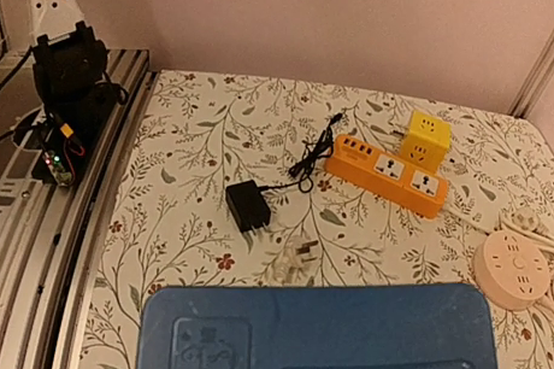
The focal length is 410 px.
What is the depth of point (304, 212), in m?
0.476
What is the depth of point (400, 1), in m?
0.598
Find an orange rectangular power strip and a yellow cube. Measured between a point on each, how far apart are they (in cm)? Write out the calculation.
Orange rectangular power strip: pixel (361, 164), depth ≈ 50.2 cm
Yellow cube: pixel (425, 144), depth ≈ 52.2 cm
Offset across the image ≈ 9.4 cm
Depth offset = 52.2 − 50.2 = 2.0 cm
Distance = √(offset across the image² + depth offset²) = √(9.4² + 2.0²) = 9.6 cm
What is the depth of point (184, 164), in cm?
48.8
